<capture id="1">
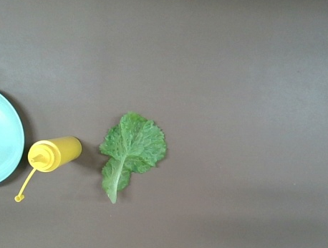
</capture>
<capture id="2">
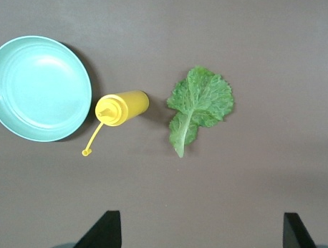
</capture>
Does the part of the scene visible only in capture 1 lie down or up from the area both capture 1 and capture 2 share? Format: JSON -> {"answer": "up"}
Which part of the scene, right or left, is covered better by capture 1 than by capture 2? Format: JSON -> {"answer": "right"}
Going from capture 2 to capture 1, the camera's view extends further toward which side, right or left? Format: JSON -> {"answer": "right"}
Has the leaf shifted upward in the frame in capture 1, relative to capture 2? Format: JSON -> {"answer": "no"}
